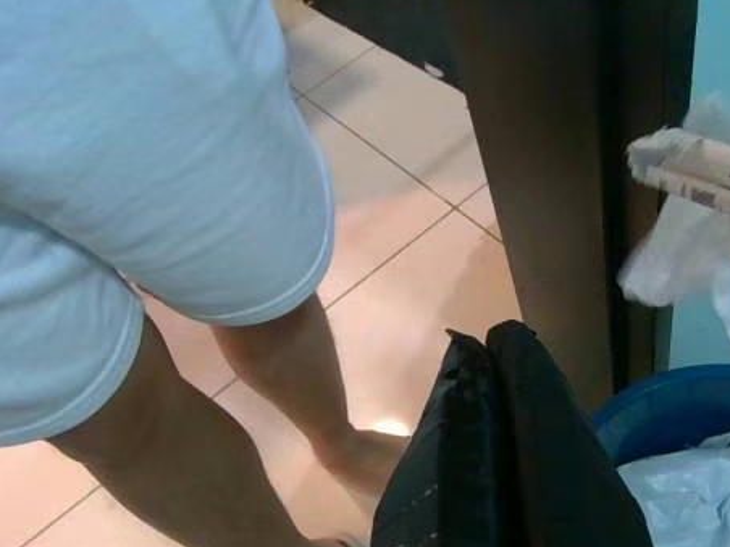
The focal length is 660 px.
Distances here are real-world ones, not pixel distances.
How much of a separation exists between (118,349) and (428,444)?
373mm

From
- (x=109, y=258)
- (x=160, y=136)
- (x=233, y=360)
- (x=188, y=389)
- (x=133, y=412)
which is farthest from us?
(x=233, y=360)

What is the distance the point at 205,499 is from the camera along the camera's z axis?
0.529m

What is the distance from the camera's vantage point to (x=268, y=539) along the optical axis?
0.620m

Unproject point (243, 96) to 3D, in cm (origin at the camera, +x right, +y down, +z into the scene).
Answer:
(-6.5, -9.6, 36.5)

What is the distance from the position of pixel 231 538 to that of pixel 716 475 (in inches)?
17.44

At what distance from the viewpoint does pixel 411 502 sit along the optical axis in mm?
72

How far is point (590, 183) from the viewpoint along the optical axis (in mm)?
453

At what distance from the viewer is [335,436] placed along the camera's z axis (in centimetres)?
81.1

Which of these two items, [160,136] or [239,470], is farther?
[239,470]

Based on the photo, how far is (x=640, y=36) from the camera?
1.102 ft

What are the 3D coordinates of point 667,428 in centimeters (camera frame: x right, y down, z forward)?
(28.3, 14.5, 59.0)

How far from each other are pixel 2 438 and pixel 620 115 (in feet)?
1.354

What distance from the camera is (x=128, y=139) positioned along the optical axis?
12.85 inches

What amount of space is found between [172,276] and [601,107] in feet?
0.919

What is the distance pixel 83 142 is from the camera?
1.026 feet

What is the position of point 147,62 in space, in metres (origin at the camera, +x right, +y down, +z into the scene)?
(-0.100, -0.098, 0.316)

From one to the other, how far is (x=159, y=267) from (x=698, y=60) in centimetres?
32.3

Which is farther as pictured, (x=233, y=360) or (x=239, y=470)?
(x=233, y=360)

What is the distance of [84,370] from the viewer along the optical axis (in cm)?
39.5

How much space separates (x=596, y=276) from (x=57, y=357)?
394 mm

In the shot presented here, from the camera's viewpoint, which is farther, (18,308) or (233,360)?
(233,360)

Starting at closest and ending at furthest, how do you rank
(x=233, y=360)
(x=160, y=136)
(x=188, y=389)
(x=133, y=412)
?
(x=160, y=136) < (x=133, y=412) < (x=188, y=389) < (x=233, y=360)
